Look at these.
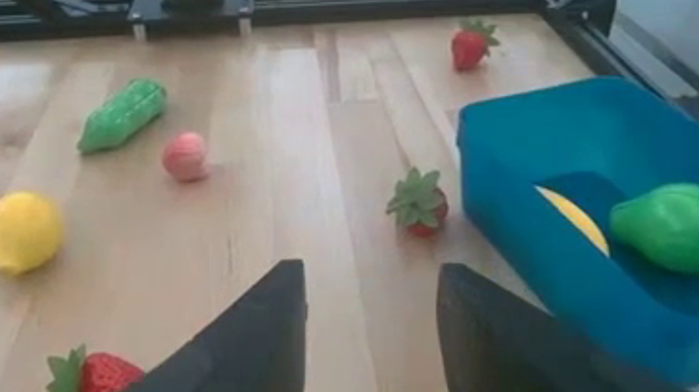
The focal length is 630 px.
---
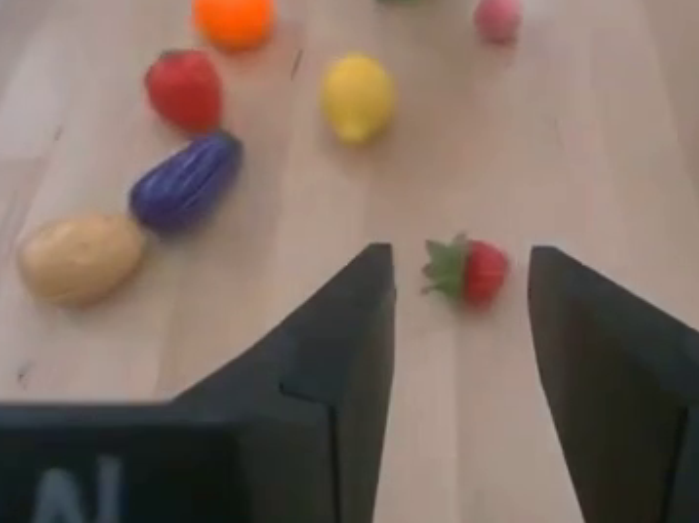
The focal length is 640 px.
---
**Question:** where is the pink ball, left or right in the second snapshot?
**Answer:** right

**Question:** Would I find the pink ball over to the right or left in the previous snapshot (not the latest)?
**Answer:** left

